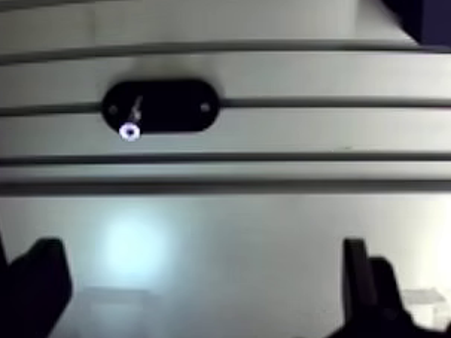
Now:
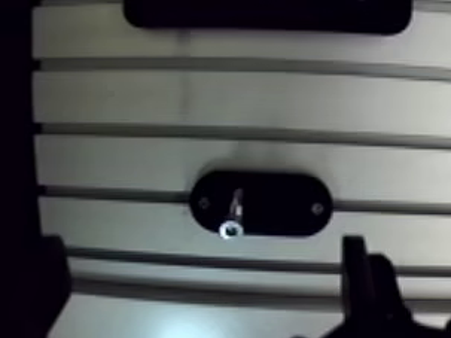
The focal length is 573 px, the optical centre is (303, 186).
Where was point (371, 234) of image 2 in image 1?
[257, 126]
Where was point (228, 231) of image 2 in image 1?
[128, 132]
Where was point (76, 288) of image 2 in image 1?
[19, 192]
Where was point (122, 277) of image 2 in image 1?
[56, 179]
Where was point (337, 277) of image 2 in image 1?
[231, 165]
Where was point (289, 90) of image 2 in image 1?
[176, 9]
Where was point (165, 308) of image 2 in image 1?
[93, 202]
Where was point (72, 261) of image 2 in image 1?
[14, 170]
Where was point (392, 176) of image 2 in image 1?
[269, 76]
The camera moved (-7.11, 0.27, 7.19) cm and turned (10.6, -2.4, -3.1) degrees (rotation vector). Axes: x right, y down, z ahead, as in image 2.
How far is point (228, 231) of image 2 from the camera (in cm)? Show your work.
In image 1: (128, 132)
Lens distortion: too large to triangulate
Depth: about 37.7 cm
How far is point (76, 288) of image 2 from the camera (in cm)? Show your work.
In image 1: (19, 192)
Lens distortion: too large to triangulate
Depth: about 43.4 cm
